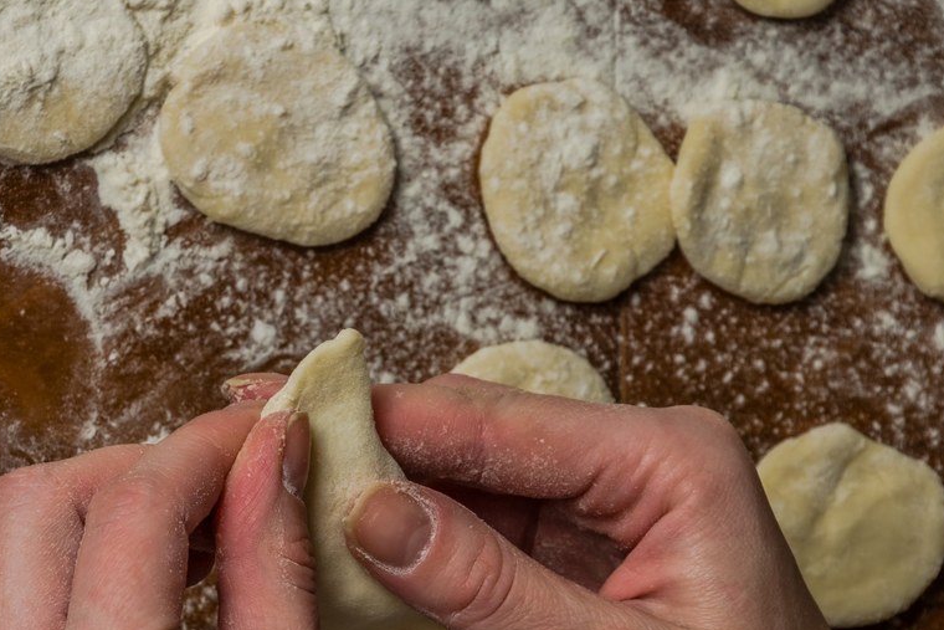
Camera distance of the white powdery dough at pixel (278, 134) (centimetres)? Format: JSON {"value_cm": 46}
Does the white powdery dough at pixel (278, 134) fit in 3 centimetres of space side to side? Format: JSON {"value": false}
